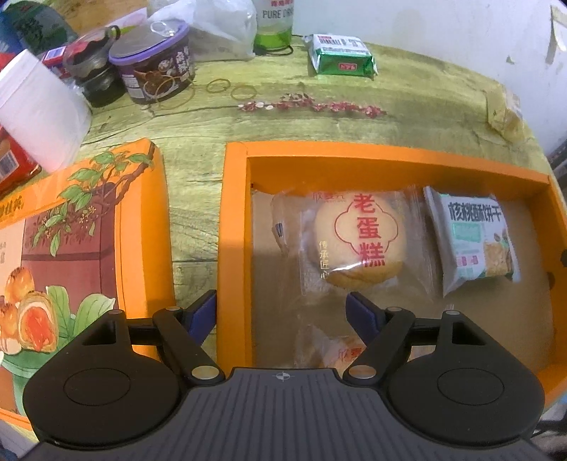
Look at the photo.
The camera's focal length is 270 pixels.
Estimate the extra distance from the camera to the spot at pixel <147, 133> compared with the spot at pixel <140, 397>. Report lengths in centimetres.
About 21.1 cm
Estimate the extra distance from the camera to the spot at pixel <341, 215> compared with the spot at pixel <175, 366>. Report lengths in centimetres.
About 10.7 cm
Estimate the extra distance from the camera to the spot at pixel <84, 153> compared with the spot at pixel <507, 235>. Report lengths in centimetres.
About 5.9 cm
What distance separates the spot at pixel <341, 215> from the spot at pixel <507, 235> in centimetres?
About 17.8 cm
